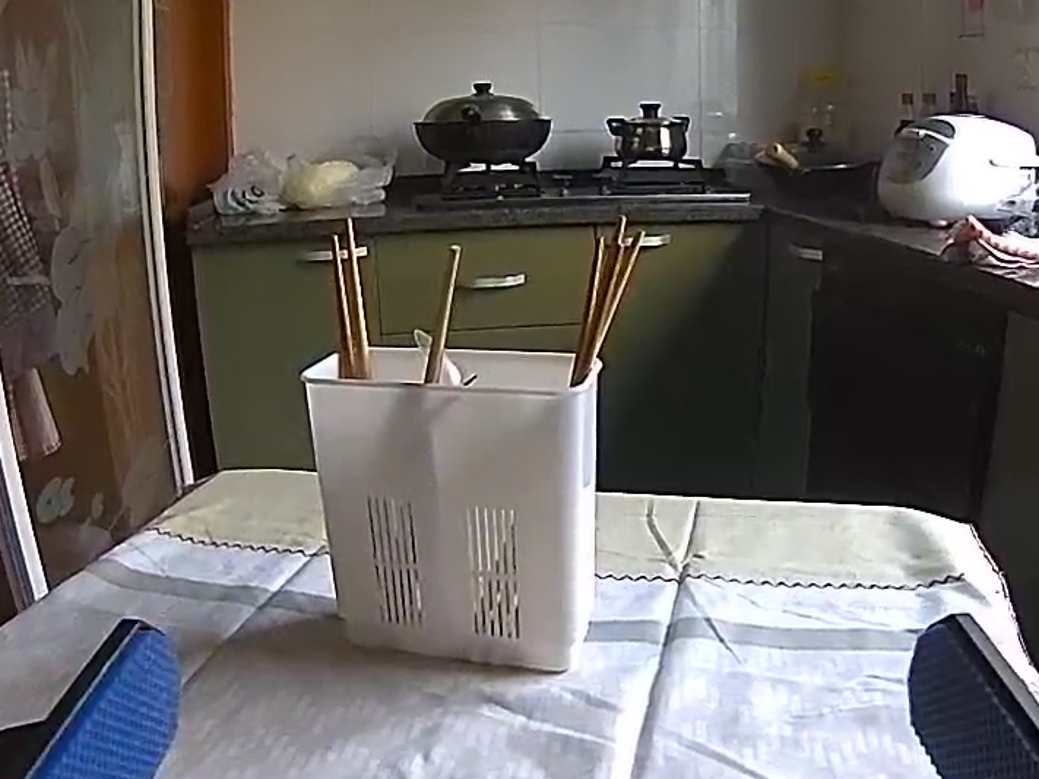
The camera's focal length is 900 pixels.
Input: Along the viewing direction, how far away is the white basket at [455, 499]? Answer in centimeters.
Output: Depth: 43.5 centimeters.
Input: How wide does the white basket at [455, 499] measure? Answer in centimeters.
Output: I'd put it at 14.1 centimeters.
